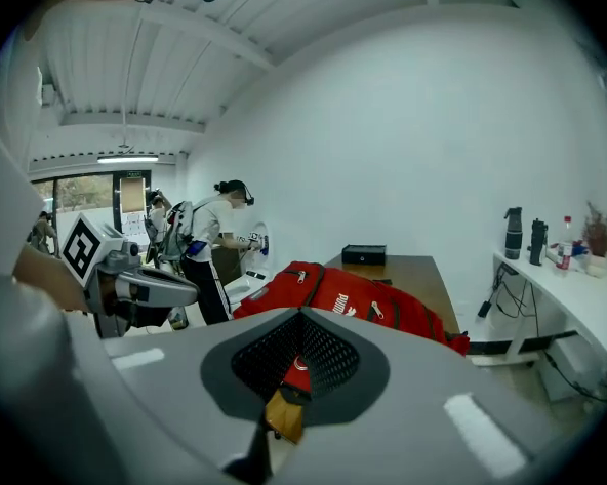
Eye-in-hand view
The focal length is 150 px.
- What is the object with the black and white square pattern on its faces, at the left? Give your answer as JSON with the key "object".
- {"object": "marker cube"}
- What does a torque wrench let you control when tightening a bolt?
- The tightening torque
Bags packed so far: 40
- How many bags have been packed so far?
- 40 bags have been packed so far.
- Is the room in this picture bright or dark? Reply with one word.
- Bright
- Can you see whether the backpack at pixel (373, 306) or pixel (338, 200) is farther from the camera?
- Pixel (338, 200).
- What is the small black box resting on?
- The small black box is on the brown table.
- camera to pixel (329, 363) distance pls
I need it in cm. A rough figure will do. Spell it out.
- Seven centimetres.
